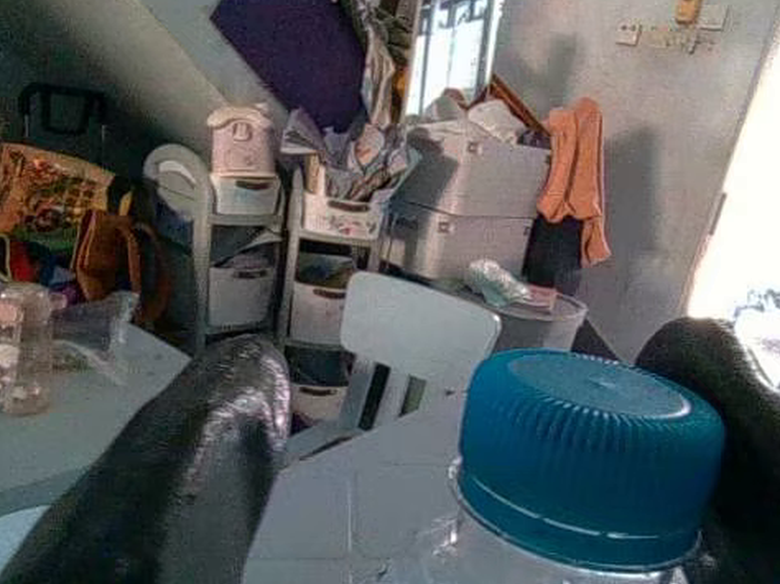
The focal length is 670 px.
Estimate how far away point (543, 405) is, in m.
0.073
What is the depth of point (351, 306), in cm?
140.7
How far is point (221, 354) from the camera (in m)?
0.084
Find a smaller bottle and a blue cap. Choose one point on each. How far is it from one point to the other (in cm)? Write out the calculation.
Smaller bottle: at (22, 310), depth ≈ 89.7 cm
Blue cap: at (589, 454), depth ≈ 7.0 cm
Difference across the image ≈ 53.7 cm
Depth difference = 89.7 − 7.0 = 82.7 cm
Distance = √(difference across the image² + depth difference²) = √(53.7² + 82.7²) = 98.6 cm
